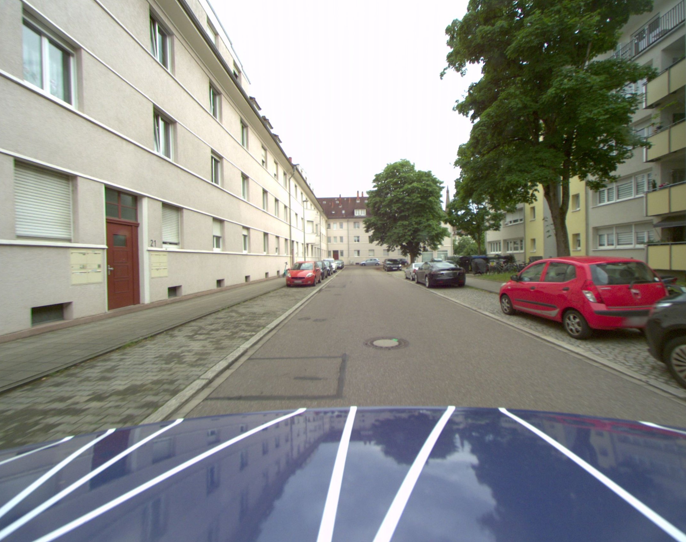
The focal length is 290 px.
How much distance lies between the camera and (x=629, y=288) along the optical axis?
5007 millimetres

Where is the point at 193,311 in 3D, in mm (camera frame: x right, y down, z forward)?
(-4640, 1270, 9310)

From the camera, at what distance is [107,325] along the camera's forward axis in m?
7.39

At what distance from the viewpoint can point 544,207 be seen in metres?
22.8

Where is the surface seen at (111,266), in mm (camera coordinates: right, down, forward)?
(-6038, -134, 7834)

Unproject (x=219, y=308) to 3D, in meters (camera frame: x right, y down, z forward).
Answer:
(-4.10, 1.25, 9.94)

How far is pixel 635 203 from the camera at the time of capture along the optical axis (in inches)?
595

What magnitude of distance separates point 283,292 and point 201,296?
4.12 m

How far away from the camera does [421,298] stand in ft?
39.8

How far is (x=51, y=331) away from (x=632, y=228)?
2459cm

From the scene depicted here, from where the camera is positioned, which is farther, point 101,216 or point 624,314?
point 101,216

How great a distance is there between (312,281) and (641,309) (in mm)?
13544

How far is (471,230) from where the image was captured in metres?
27.3

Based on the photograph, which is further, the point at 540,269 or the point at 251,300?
the point at 251,300

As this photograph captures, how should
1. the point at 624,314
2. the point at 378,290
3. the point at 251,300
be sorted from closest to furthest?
the point at 624,314 → the point at 251,300 → the point at 378,290

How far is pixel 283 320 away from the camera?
819 cm

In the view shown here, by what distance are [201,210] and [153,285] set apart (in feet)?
13.2

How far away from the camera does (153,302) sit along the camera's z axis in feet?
30.2

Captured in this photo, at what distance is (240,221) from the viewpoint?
51.9 ft

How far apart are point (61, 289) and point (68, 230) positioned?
133 cm

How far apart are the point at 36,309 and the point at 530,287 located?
407 inches

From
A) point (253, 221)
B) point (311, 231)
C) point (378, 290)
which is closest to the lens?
point (378, 290)

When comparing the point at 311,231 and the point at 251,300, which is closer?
the point at 251,300
